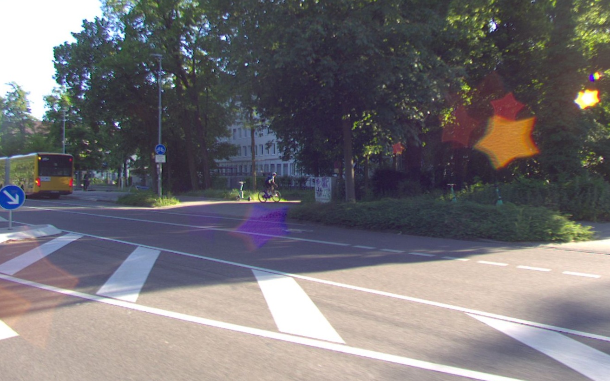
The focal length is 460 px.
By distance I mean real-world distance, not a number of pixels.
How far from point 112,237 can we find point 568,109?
52.5 feet

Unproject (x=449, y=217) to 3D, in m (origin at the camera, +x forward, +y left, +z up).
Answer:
(12.05, -3.80, -0.70)

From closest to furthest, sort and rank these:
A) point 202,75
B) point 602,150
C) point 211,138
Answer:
point 602,150, point 202,75, point 211,138

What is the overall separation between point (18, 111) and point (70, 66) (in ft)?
192

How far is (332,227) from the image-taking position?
14.8 m

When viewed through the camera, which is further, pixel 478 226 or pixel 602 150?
pixel 602 150

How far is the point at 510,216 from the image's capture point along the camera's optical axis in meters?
11.7

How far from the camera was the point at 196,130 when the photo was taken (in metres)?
42.5

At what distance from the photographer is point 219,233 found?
41.8 ft

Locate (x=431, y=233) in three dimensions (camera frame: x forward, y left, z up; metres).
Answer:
(12.23, -3.38, -1.09)

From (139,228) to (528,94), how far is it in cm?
1775

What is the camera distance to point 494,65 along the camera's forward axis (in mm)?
23713

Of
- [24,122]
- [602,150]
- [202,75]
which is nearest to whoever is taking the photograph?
[602,150]

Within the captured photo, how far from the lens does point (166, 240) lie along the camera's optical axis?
36.1 ft

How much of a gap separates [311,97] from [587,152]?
37.1 feet

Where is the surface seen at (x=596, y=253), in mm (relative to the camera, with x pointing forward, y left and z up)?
(9522, -6119, -1283)

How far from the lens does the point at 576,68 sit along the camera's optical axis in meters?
17.2

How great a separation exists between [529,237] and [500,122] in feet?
44.0

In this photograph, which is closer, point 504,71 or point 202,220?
point 202,220

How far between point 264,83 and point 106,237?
5.46 metres

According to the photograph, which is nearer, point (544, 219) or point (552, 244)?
point (552, 244)

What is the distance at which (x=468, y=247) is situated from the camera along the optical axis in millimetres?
10240

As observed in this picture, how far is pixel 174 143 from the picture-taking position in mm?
40492
